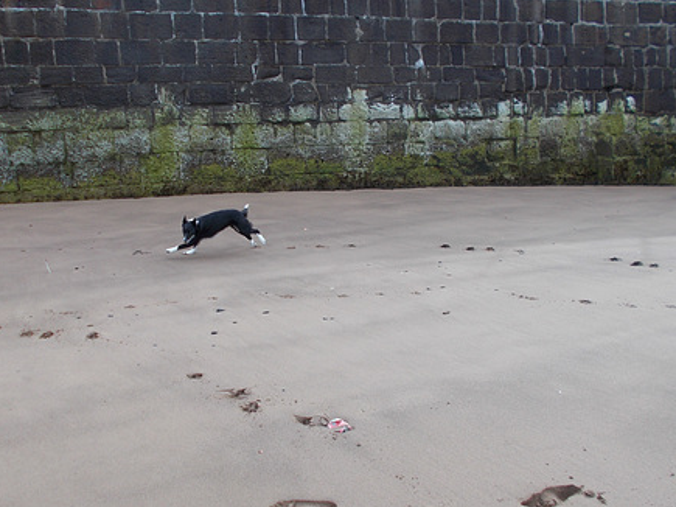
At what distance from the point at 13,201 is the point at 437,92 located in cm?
549

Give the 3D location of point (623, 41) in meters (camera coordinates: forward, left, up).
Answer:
(10.85, -4.20, 3.13)

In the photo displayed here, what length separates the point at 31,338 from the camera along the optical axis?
3348 millimetres

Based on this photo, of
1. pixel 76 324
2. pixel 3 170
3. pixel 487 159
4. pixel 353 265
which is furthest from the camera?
pixel 487 159

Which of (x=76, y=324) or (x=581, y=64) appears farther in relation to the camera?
(x=581, y=64)

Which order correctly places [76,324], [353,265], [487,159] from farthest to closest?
[487,159] → [353,265] → [76,324]

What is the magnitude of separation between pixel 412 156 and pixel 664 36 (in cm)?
458

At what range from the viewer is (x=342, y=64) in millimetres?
9037

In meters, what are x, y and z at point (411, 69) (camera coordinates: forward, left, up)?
(9.47, -0.95, 2.41)

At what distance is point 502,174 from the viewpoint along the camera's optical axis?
1028cm

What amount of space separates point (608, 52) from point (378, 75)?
380 centimetres

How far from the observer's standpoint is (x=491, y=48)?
9.98m

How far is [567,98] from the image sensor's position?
34.7 feet

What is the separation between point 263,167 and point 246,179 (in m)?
0.27

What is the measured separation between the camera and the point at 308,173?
9.07 meters

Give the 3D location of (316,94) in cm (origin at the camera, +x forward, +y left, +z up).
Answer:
(894, 27, 198)

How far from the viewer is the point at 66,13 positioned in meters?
7.53

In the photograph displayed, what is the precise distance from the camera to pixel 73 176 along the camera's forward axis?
7.85 meters

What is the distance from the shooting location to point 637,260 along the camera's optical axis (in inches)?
203

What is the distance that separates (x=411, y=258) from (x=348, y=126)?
4.32 metres

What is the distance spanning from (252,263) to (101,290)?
1173 mm

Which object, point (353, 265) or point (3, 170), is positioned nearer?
point (353, 265)
